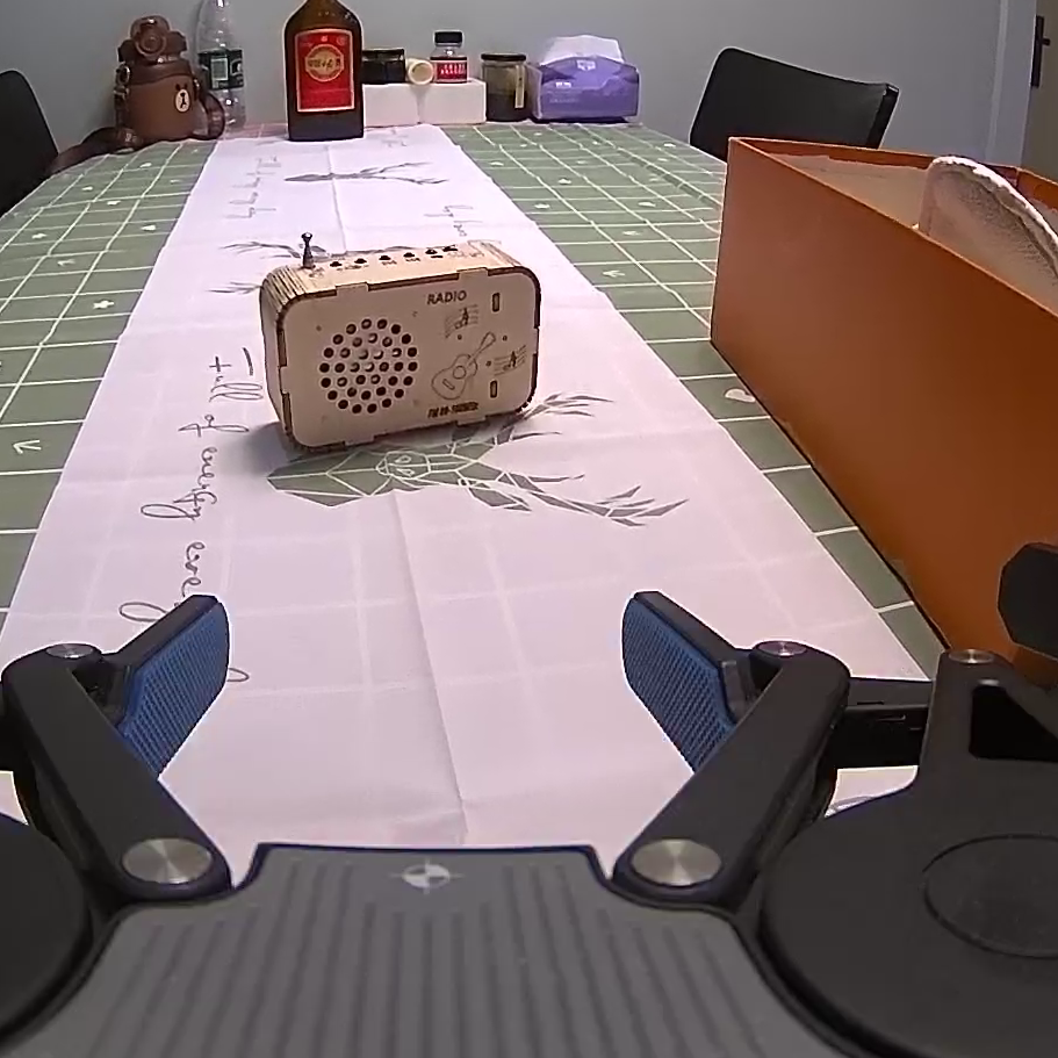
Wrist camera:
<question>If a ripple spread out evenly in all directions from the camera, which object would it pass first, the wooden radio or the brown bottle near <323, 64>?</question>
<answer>The wooden radio</answer>
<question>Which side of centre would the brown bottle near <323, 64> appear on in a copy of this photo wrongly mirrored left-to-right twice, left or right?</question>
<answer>Left</answer>
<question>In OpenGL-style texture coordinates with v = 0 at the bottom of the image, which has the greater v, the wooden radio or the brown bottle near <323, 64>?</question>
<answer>The brown bottle</answer>
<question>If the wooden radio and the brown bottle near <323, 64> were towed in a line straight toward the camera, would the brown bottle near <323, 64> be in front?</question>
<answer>No</answer>
